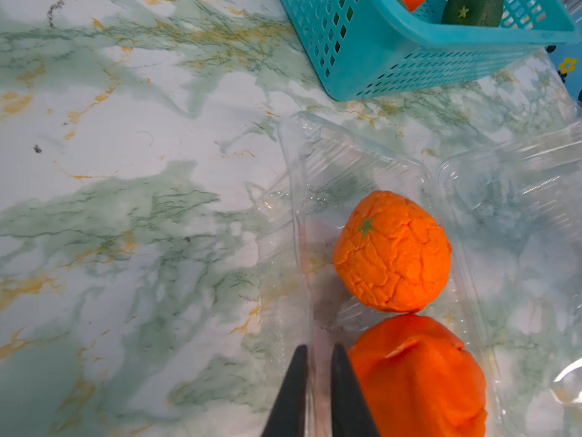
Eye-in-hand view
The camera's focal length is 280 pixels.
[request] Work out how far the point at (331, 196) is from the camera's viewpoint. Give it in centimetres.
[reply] approx. 22.0 cm
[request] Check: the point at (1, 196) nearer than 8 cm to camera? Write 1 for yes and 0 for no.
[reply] 0
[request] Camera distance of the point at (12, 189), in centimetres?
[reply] approx. 15.1 cm
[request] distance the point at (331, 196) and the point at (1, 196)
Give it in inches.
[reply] approx. 7.4 in
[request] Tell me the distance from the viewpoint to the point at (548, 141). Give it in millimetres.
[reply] approx. 405 mm
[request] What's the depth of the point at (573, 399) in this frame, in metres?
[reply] approx. 0.249 m
